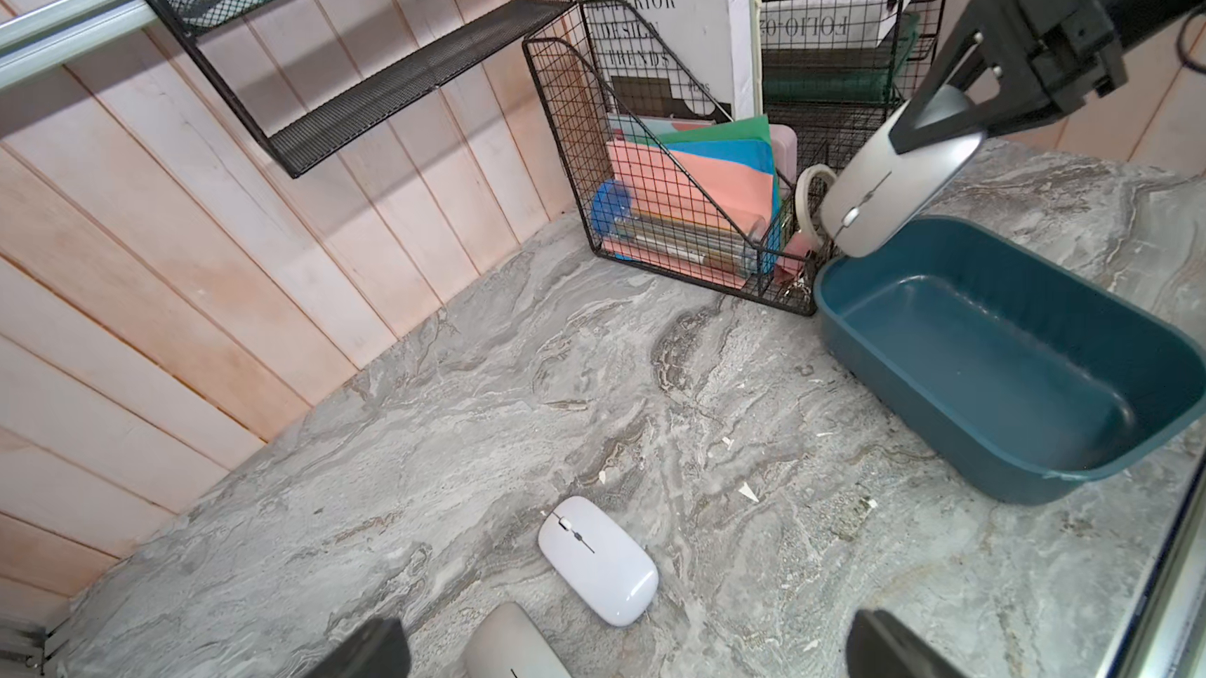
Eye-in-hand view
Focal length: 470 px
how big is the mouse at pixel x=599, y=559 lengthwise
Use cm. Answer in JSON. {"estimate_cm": 10.8}
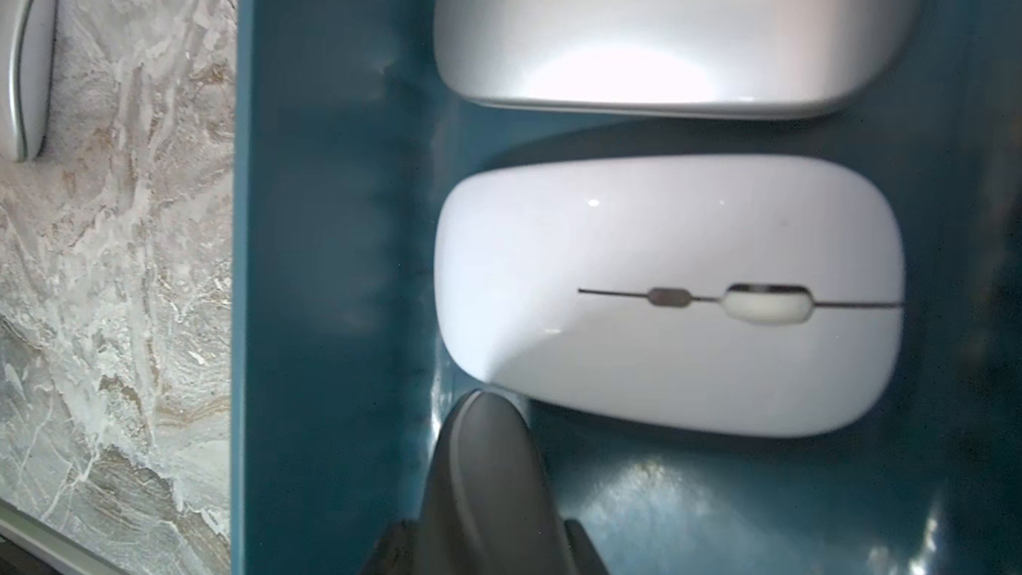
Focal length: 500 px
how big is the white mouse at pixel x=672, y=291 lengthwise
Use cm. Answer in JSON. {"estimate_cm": 10.6}
